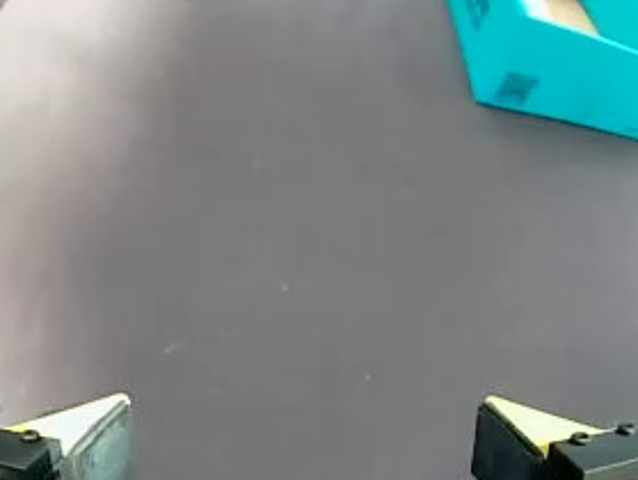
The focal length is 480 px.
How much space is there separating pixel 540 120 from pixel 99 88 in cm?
52.6

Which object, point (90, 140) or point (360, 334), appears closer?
point (360, 334)

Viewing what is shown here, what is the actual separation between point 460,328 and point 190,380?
232 mm

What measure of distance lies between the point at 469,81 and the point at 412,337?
33.9cm

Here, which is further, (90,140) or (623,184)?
(623,184)

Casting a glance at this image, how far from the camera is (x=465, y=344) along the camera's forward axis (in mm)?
400

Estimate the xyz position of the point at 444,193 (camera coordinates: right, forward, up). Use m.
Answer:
(0.126, 0.469, 0.047)

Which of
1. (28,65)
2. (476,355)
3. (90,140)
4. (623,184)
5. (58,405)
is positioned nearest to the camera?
(58,405)

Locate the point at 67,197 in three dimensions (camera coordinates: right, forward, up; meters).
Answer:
(-0.234, 0.404, 0.039)

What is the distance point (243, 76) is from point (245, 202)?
163 mm

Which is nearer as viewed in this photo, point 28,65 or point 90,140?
point 90,140

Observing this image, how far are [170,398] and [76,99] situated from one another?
13.05 inches

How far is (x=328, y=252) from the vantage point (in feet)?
1.38

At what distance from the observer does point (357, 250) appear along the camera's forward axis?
0.43 meters

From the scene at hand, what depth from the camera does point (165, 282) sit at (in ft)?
1.26

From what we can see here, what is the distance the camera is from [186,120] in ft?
1.52

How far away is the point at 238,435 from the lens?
1.112 feet

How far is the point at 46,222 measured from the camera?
390 mm

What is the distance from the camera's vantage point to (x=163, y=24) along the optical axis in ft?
1.73

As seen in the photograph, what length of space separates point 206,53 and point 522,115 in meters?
0.39

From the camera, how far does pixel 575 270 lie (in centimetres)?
45.3

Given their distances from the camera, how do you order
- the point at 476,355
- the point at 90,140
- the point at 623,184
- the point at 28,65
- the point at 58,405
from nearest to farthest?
the point at 58,405, the point at 476,355, the point at 90,140, the point at 28,65, the point at 623,184

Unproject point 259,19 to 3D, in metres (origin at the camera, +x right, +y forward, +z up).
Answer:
(-0.073, 0.552, 0.275)
